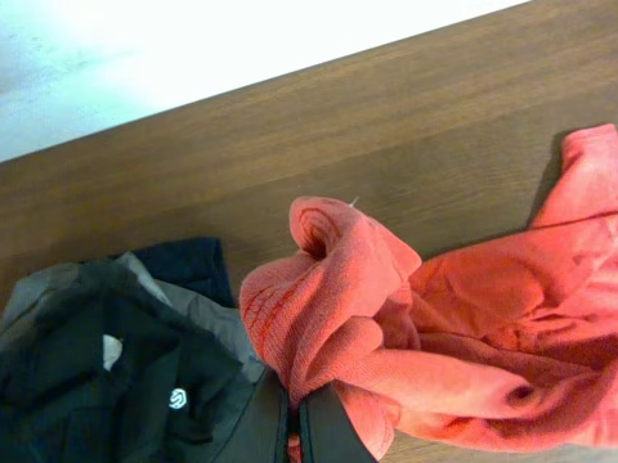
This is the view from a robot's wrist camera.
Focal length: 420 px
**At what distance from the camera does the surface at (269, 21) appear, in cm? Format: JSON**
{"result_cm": 48.1}

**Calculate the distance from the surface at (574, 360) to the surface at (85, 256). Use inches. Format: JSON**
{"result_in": 22.7}

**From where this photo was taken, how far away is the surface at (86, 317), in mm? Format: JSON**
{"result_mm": 389}

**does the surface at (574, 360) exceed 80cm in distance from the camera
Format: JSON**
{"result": false}

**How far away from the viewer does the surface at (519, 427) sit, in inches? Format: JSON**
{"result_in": 15.1}

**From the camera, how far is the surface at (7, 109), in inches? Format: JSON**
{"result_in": 19.9}

